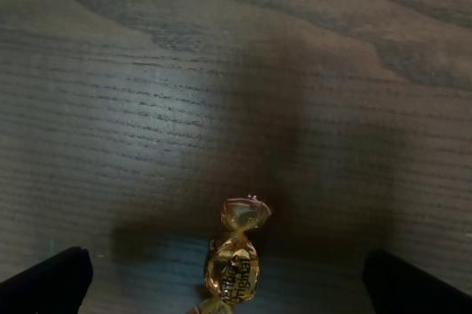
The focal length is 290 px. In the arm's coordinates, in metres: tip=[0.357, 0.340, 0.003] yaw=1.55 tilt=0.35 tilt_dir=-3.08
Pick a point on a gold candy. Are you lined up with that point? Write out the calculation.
Gold candy: pixel (233, 262)
Where the gripper would land: (234, 246)
Offset right in the image ~ 0.000 m
Offset up in the image ~ -0.005 m
Image right, in the arm's axes = (cos(yaw), sin(yaw)) = (cos(1.55), sin(1.55)) = (0.021, 1.000)
Image up, in the arm's axes = (-sin(yaw), cos(yaw)) = (-1.000, 0.021)
Move = offset right * image right + offset up * image up = 0.000 * (0.021, 1.000) + (-0.005) * (-1.000, 0.021) = (0.005, 0.000) m
Goal = tip + move = (0.357, 0.340) + (0.005, 0.000) = (0.362, 0.340) m
Length of the move = sqrt(0.005**2 + 0.000**2) = 0.005 m
Lined up (within 0.02 m)? 0.005 < 0.02, so yes
